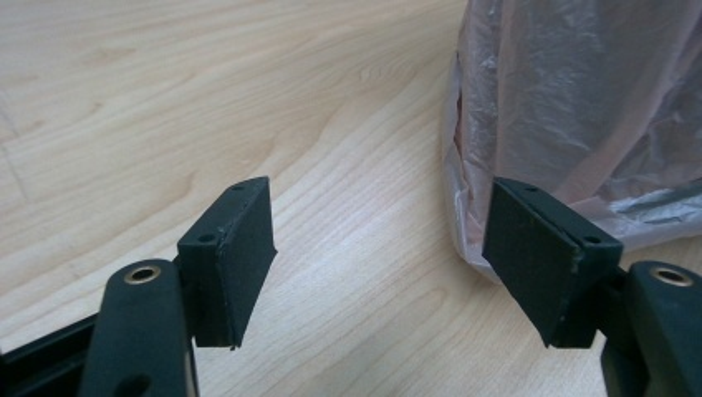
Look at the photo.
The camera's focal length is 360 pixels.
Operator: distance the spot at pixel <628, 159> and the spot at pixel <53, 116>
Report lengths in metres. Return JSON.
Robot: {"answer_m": 0.296}
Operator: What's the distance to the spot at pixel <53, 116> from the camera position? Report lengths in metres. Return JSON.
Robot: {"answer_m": 0.219}
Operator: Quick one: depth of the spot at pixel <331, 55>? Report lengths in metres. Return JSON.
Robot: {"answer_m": 0.296}
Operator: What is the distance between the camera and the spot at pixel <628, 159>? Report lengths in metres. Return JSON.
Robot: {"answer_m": 0.121}
